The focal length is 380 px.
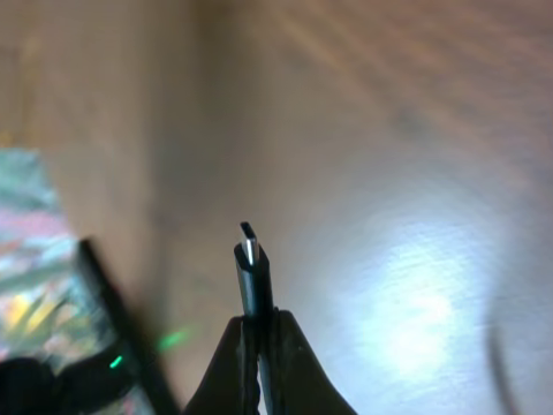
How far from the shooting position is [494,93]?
0.155m

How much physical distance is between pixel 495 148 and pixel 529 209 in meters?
0.027

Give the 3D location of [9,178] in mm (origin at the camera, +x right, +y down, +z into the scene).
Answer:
(-604, -66, 798)

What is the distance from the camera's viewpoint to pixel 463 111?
164 millimetres

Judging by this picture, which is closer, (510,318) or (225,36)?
(510,318)

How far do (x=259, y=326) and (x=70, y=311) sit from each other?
1348 millimetres

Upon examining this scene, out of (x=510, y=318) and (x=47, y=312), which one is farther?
(x=47, y=312)

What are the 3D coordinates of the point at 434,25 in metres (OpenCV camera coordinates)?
(0.068, -0.079, 0.166)

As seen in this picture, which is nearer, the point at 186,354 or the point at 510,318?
the point at 510,318

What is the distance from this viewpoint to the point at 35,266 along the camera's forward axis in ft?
3.278

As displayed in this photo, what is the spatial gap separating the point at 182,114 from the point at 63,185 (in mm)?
399

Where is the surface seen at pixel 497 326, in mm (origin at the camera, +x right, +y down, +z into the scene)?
(94, 51, 167)

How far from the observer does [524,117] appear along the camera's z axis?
14.9 centimetres

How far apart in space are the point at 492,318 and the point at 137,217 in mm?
349

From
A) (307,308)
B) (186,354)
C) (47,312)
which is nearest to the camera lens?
(307,308)

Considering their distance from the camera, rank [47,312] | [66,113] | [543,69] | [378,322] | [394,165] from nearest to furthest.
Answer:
[543,69], [394,165], [378,322], [66,113], [47,312]

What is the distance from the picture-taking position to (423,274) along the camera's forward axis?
187 millimetres

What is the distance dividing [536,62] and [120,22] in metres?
0.371

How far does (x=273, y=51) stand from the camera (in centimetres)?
23.3

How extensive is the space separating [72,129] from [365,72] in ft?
1.602

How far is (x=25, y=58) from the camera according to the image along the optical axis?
25.84 inches

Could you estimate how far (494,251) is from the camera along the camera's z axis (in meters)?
0.163

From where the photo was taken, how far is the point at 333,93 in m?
0.207
